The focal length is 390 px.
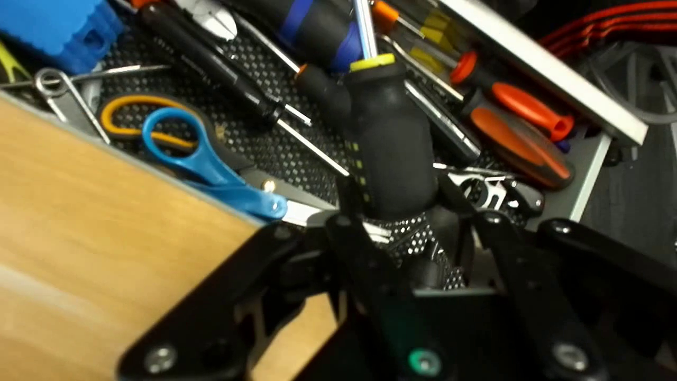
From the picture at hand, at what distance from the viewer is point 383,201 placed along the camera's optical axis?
164 millimetres

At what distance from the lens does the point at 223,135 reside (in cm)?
30.0

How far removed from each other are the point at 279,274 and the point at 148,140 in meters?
0.182

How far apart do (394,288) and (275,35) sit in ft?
0.830

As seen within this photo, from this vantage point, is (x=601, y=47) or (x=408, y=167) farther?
(x=601, y=47)

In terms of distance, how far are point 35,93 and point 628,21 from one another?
0.914 metres

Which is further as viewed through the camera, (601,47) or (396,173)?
(601,47)

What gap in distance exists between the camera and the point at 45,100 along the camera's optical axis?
0.781 ft

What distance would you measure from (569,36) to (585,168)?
541mm

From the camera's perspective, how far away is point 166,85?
28.0 centimetres

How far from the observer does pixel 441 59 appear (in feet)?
1.112

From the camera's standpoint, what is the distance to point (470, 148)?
1.102 feet

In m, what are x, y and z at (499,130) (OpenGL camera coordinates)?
(0.140, 0.050, -0.344)

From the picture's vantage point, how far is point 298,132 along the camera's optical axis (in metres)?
0.328

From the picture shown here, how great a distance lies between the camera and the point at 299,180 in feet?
1.081

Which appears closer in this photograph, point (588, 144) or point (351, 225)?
point (351, 225)

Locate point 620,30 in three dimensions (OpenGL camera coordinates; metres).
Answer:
(0.536, 0.299, -0.743)
